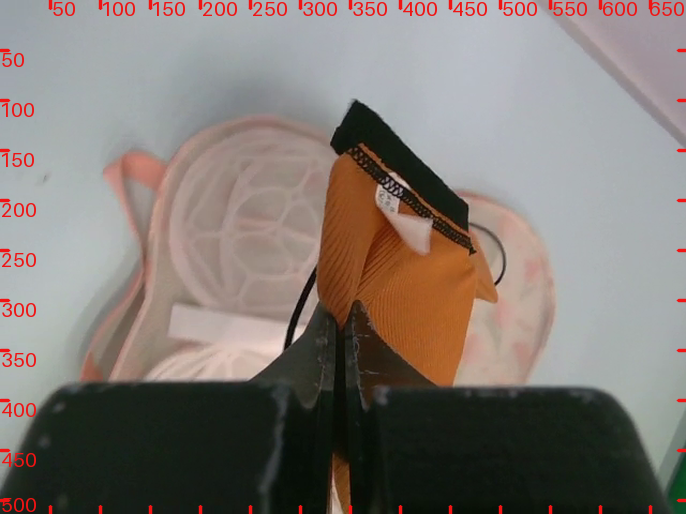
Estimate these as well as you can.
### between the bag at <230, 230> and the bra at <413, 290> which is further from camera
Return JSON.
{"answer": "bag"}

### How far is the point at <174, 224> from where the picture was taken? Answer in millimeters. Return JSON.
{"answer_mm": 295}

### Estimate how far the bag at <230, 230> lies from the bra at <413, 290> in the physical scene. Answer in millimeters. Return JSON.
{"answer_mm": 184}

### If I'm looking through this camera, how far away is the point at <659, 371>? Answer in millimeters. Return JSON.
{"answer_mm": 470}

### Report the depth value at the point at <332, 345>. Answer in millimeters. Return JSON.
{"answer_mm": 101}

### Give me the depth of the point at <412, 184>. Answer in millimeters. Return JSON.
{"answer_mm": 160}

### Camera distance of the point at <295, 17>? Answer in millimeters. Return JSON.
{"answer_mm": 335}

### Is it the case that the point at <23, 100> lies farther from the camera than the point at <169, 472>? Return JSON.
{"answer": true}

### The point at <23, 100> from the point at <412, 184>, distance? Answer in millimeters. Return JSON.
{"answer_mm": 279}

